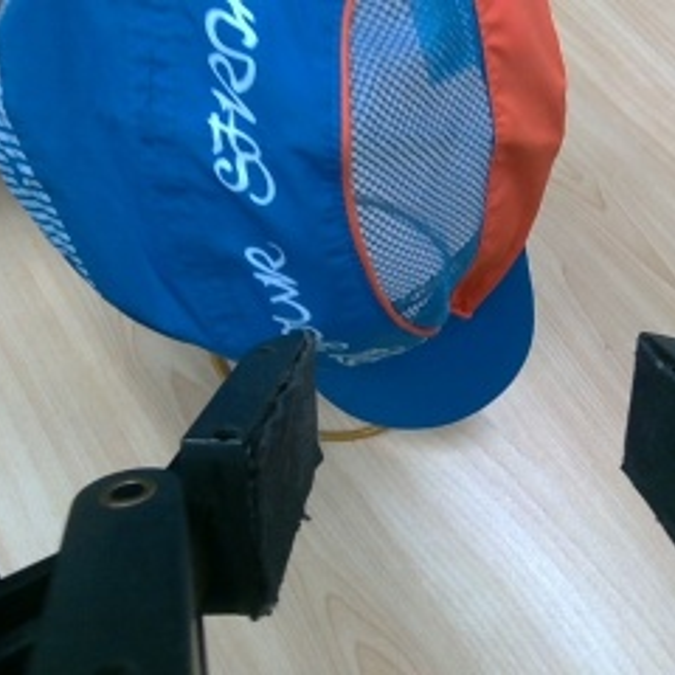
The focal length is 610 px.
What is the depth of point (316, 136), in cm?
13.5
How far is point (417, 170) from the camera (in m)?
0.156
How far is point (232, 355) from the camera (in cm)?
18.3
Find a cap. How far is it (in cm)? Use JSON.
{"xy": [274, 161], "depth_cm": 13.8}
